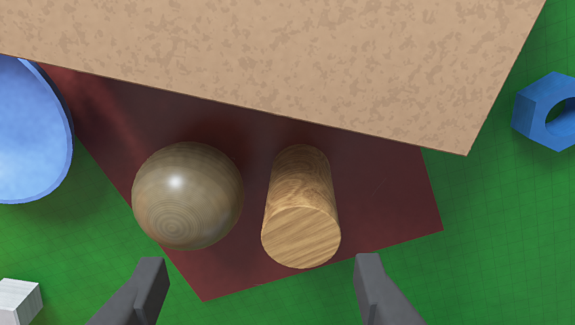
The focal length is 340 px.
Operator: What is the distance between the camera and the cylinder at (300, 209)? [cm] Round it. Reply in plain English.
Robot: Looking through the camera, the cylinder at (300, 209) is about 16 cm away.
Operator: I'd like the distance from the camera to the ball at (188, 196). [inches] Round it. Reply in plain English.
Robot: Relative to the camera, the ball at (188, 196) sits at a depth of 7 in.
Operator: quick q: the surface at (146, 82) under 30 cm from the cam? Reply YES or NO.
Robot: YES
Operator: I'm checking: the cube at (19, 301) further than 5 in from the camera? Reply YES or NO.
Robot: YES
